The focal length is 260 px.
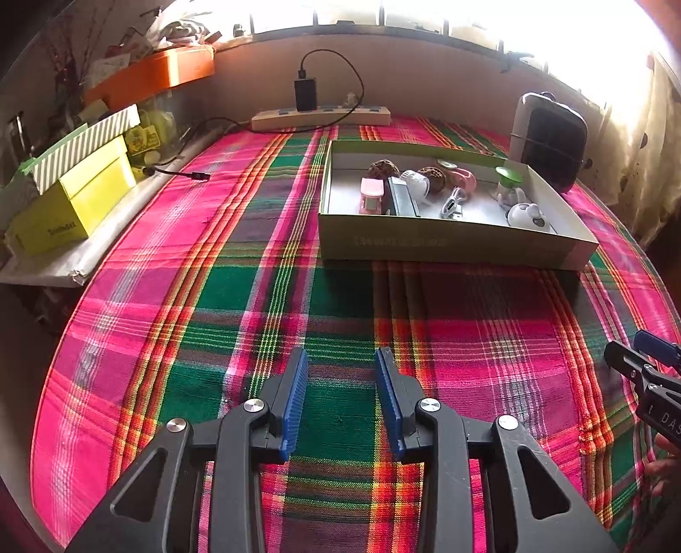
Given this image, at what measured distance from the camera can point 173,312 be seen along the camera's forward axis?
149 mm

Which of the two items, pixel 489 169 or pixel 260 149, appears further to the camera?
pixel 260 149

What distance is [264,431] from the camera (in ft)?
0.226

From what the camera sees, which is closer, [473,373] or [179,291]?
[473,373]

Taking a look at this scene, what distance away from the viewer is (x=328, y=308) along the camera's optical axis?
15.1 cm

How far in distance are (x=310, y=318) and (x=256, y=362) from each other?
3.9cm

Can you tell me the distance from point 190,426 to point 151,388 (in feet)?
0.268

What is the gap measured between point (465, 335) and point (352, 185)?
0.572 ft

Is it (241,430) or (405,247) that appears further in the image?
(405,247)

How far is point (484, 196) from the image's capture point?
0.238 metres

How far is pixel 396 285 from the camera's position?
0.162 meters

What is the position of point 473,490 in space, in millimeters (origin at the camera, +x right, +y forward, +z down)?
(62, 83, 94)

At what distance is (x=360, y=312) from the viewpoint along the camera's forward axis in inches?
5.89

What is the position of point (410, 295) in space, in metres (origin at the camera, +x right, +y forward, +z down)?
(0.043, 0.156, 0.004)

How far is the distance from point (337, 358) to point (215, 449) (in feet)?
0.260

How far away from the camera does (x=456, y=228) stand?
147mm

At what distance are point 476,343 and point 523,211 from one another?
14.9 centimetres

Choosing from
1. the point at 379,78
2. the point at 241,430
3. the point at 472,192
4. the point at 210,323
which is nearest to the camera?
the point at 241,430

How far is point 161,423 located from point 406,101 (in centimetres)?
64.9

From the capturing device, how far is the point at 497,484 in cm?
4.7

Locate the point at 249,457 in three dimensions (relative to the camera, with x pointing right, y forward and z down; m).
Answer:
(-0.024, 0.055, 0.044)

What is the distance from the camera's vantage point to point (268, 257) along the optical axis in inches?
7.08

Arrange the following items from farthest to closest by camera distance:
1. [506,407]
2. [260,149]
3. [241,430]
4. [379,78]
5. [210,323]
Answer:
[379,78], [260,149], [210,323], [506,407], [241,430]
